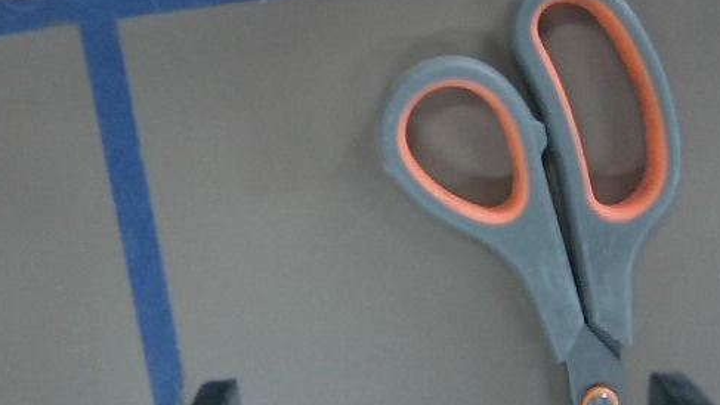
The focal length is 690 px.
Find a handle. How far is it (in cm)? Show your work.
Position in the image: (608, 231)
Edge pixels: (556, 168), (677, 135)
Apparent span = sqrt((677 - 556)^2 + (168 - 135)^2) = 125 px
Actual span ≈ 3.7 cm
Depth = focal length * actual span / apparent span = 690 * 3.7 / 125 = 20.4 cm
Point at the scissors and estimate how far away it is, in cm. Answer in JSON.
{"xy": [571, 243], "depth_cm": 19.1}
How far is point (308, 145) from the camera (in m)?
0.189
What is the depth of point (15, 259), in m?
0.189
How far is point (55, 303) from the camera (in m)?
0.191
